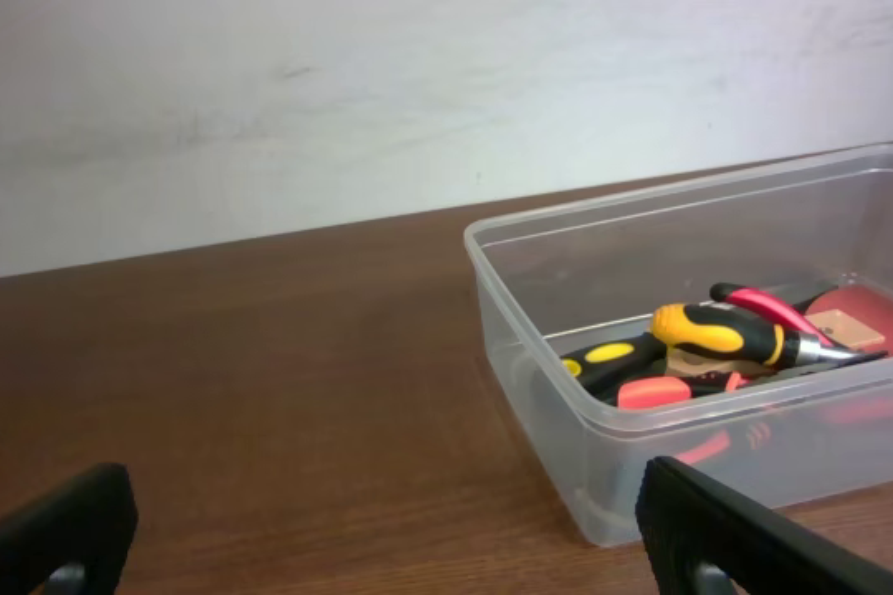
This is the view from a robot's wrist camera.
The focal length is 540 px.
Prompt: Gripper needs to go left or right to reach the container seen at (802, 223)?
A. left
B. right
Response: B.

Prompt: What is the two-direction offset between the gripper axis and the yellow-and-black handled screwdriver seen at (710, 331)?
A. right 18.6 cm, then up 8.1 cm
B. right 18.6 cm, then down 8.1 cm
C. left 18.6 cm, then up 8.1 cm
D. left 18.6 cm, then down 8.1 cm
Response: B.

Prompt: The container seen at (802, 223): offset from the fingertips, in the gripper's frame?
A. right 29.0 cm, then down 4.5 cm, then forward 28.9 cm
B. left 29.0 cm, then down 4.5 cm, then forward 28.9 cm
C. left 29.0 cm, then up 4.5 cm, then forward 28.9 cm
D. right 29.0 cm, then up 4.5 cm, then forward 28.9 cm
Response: A.

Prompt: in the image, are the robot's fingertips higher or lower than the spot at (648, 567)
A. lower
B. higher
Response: B.

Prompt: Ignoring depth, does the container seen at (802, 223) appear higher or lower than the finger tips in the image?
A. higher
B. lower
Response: A.

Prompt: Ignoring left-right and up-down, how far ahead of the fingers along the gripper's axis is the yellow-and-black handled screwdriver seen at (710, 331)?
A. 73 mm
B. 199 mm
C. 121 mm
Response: B.

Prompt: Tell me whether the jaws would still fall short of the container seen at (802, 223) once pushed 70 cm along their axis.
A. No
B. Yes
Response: A.

